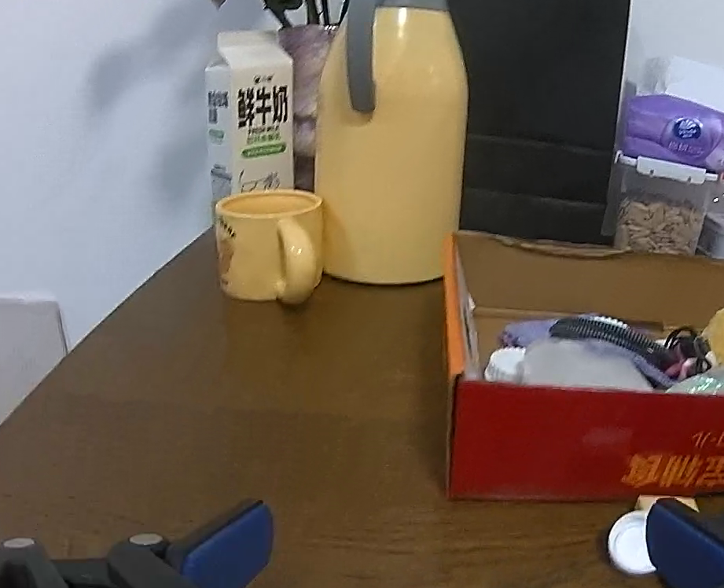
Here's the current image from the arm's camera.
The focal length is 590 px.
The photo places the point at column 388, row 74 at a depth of 47 cm.
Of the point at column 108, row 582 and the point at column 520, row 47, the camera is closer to the point at column 108, row 582.
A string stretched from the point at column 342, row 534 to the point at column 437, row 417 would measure 11 cm.
